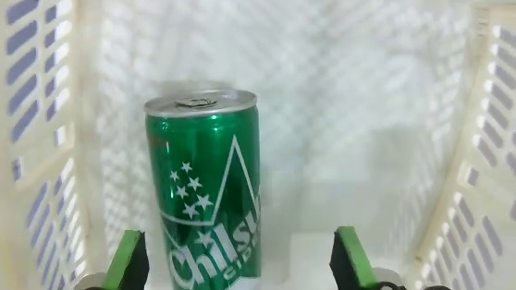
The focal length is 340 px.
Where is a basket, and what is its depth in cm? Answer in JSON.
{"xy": [368, 30], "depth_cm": 16.0}
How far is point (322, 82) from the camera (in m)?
0.171
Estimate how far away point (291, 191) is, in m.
0.192
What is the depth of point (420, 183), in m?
0.190
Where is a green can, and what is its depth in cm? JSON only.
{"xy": [202, 131], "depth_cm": 12.7}
